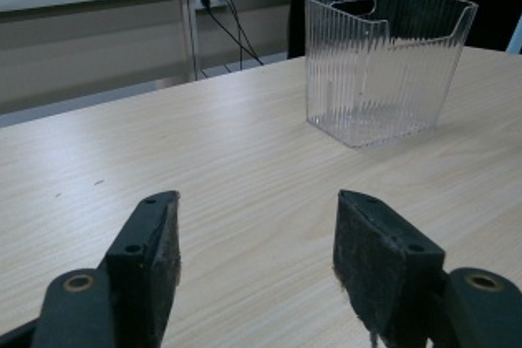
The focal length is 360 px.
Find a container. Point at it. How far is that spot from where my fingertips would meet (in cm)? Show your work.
Where the fingertips would meet: pixel (259, 216), depth ≈ 11.4 cm
Container: pixel (385, 38), depth ≈ 26.3 cm
Forward = object depth − fingertip depth = 26.3 − 11.4 = 14.9 cm
Right of the fingertips ≈ 10.6 cm
Down from the fingertips ≈ -12.1 cm
Distance = √(forward² + right² + down²) = √(14.9² + 10.6² + (-12.1)²) = 21.9 cm
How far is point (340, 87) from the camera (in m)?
0.299
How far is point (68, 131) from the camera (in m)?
0.391
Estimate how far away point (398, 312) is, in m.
0.073
